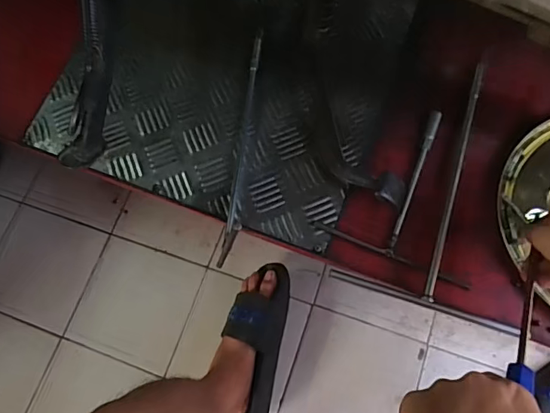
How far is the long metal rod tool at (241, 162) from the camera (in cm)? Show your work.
Edge pixels: (262, 29), (224, 262)
True span across the view: about 27.8 cm
Span in pixels = sqrt((262 - 224)^2 + (262 - 29)^2) = 236 px
Focal length: about 470 px
Depth = focal length * true span / span in pixels = 470 * 27.8 / 236 = 55.4 cm
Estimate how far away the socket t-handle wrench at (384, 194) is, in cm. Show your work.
Edge pixels: (438, 110), (439, 278)
True span across the view: about 18.8 cm
Span in pixels = sqrt((439 - 438)^2 + (278 - 110)^2) = 168 px
Depth = focal length * true span / span in pixels = 470 * 18.8 / 168 = 52.6 cm
